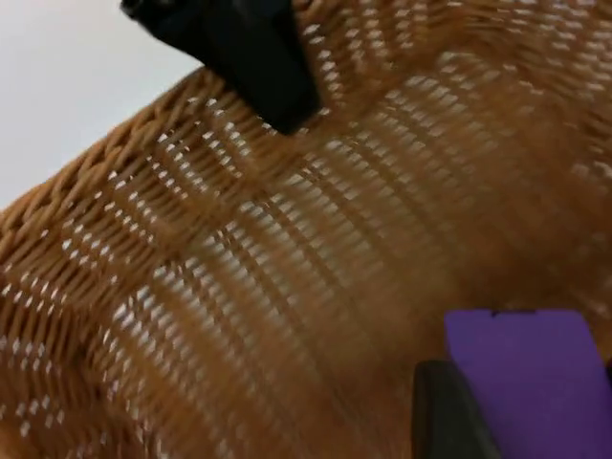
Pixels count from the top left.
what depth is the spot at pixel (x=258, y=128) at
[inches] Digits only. 9.8
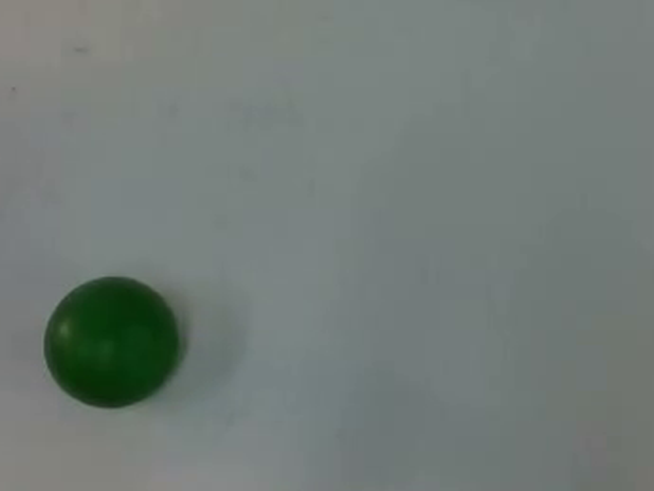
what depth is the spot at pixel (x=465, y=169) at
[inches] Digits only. 17.5
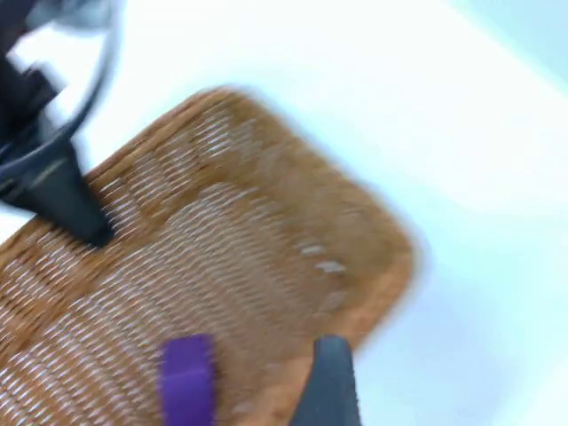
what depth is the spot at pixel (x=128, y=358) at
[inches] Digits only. 18.0
